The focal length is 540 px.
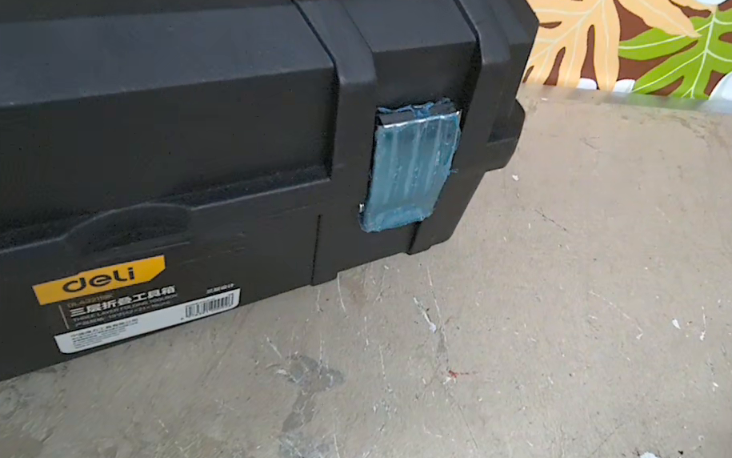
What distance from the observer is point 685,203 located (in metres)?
0.454

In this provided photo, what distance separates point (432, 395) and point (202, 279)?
145 mm

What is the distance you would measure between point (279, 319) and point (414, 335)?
0.084 m

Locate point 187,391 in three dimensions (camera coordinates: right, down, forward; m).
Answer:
(-0.093, 0.083, 0.311)

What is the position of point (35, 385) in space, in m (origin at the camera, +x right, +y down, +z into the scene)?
(-0.164, 0.075, 0.306)

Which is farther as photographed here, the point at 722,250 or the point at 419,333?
the point at 722,250

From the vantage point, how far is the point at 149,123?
0.208 m

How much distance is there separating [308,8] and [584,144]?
345 millimetres

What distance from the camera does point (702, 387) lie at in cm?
34.9

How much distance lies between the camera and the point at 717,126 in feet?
1.735

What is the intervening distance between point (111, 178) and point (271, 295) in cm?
13.7

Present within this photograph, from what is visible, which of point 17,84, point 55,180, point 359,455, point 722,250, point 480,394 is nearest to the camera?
point 17,84

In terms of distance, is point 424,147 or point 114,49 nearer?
point 114,49

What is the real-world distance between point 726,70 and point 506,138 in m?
0.441

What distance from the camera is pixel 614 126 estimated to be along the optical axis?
0.499 meters

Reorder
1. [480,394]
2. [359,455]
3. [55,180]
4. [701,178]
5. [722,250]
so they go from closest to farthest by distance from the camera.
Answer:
[55,180] → [359,455] → [480,394] → [722,250] → [701,178]

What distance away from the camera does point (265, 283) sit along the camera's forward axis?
0.326 m

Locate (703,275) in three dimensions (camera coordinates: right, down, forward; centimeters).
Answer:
(28.3, 3.6, 40.9)

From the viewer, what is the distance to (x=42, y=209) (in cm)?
21.9

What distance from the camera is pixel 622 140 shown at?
49.1 centimetres

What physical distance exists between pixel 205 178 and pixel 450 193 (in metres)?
0.143

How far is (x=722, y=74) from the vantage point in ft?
1.847

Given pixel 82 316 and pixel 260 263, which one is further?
pixel 260 263
